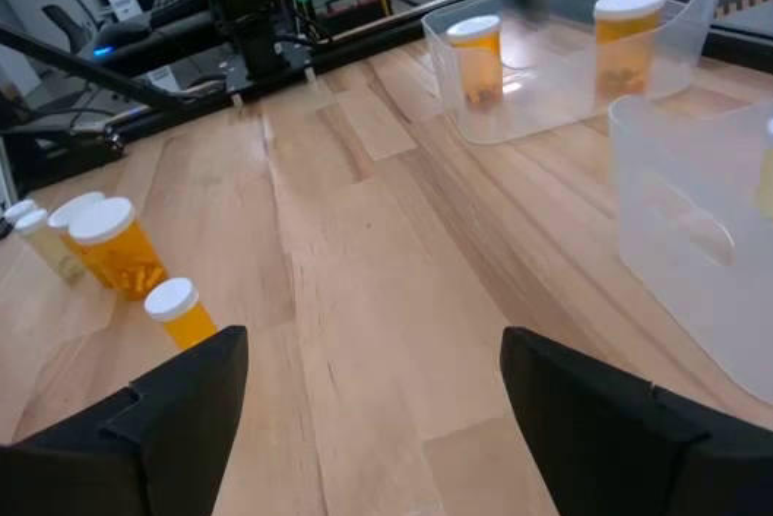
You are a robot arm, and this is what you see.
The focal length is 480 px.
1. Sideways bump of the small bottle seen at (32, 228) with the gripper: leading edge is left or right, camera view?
Left.
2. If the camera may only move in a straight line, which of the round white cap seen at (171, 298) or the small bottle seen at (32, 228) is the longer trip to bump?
The small bottle.
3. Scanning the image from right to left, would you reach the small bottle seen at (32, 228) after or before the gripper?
After.
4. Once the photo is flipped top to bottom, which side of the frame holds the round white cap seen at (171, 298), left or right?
Left.
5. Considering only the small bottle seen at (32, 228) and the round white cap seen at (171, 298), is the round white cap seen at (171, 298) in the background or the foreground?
The foreground.
